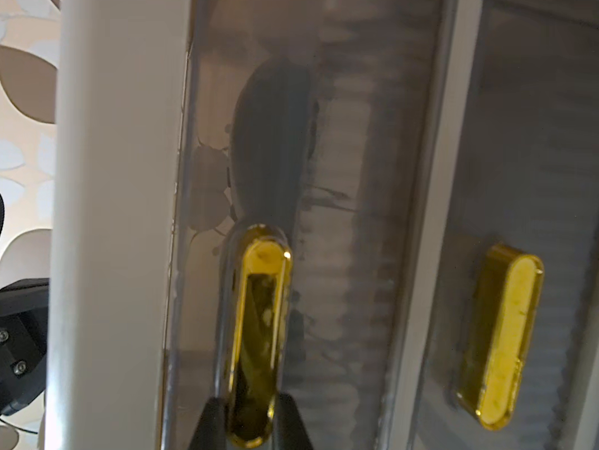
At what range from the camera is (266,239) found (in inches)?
3.58

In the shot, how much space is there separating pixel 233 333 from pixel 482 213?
0.078m

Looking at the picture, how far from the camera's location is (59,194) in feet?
0.248

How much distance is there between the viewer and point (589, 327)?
13.8 cm

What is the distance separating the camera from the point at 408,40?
0.322 feet

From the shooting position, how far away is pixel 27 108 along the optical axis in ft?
1.893

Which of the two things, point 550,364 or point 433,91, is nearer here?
point 433,91

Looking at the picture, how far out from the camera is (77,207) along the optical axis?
0.249 feet

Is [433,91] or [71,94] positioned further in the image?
[433,91]

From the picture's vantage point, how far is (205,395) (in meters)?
0.096

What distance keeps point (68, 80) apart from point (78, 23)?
11mm

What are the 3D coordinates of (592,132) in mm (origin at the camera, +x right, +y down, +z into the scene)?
(82, -25, 122)

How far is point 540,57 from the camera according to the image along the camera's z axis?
0.111m

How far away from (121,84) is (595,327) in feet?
0.511

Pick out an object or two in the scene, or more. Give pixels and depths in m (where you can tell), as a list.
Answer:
- top drawer [354, 108]: 0.098 m
- dark oval mouse [270, 131]

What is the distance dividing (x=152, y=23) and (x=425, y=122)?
0.072 meters

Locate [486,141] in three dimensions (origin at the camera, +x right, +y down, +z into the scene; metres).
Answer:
(0.050, -0.022, 0.113)

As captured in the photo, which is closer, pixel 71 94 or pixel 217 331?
pixel 71 94
